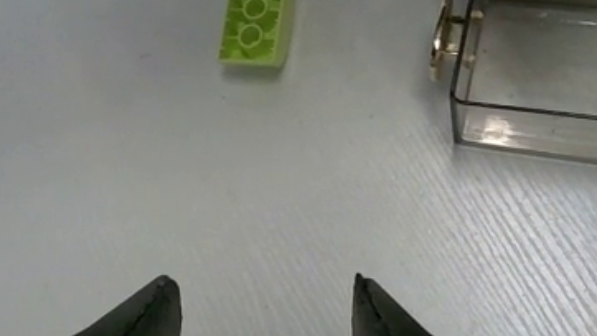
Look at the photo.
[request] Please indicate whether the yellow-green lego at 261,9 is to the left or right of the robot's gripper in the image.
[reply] left
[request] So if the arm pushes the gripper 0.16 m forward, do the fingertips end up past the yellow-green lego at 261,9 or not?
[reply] no
